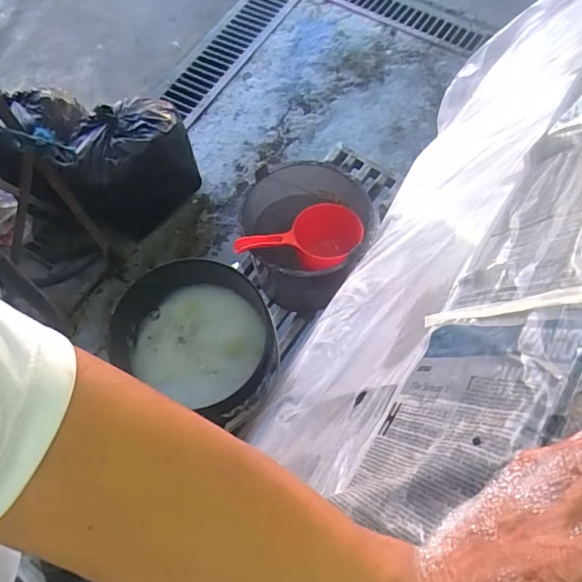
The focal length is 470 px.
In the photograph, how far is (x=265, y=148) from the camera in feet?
7.662

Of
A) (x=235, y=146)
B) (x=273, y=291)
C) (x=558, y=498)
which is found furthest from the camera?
(x=235, y=146)

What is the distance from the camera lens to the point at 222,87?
96.99 inches

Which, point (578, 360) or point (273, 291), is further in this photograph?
point (273, 291)

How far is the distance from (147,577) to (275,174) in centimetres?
97.5

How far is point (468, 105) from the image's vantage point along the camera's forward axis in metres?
1.029

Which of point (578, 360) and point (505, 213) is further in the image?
point (505, 213)

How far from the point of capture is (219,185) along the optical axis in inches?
85.60

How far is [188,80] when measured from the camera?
2.490 meters

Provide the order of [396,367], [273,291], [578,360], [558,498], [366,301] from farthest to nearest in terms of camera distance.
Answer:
[273,291], [366,301], [396,367], [578,360], [558,498]

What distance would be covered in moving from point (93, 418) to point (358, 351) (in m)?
0.525

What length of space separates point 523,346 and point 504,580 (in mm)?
189

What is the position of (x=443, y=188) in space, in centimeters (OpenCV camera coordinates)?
(26.6, -17.8, 81.6)

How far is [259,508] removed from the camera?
0.213 m

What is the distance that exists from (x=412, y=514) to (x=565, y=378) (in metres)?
0.147

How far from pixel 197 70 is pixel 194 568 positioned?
2.678 m

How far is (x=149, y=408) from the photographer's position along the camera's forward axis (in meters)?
0.210

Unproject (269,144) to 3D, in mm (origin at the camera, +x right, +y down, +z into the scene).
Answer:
(-108, -729, 2323)

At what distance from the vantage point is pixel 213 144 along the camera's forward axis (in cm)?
234.1

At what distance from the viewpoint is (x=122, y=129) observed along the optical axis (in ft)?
5.895

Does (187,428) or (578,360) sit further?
(578,360)

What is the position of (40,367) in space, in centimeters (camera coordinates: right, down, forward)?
(-10.3, 3.2, 19.3)

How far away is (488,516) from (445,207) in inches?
22.98
